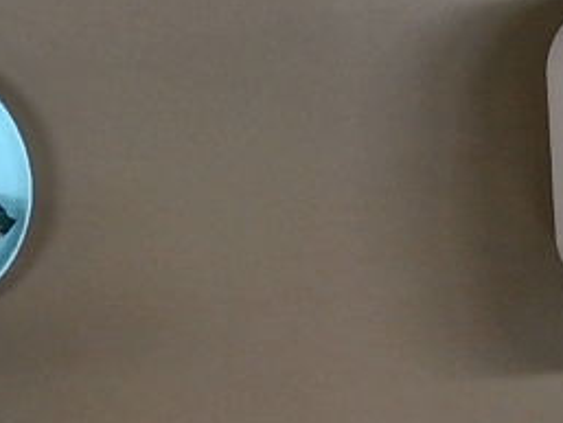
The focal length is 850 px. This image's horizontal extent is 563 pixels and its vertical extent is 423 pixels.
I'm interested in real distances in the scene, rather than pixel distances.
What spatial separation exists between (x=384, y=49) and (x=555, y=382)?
261mm

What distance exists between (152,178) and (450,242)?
0.675ft

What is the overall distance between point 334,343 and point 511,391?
0.129 metres

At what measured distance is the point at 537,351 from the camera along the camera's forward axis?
23.98 inches

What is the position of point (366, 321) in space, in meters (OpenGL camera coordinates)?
(0.057, -0.075, -0.597)

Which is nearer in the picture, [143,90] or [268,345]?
[143,90]

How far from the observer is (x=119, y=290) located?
0.581 m

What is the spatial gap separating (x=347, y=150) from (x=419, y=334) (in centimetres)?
13.8

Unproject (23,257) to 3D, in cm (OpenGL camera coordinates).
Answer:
(-17.8, -3.2, -57.1)

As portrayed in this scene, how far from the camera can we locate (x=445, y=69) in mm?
565

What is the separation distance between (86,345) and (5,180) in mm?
128

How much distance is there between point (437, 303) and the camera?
59.7 centimetres

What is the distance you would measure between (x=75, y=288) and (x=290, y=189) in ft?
0.532

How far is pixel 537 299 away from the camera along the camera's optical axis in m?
0.602

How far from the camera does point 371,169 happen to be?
0.576m

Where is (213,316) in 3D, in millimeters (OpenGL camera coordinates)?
(-48, -72, -589)

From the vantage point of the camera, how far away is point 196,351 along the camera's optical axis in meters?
0.593

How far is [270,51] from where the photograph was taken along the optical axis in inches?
21.85

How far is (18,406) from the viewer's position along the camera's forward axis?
593 millimetres
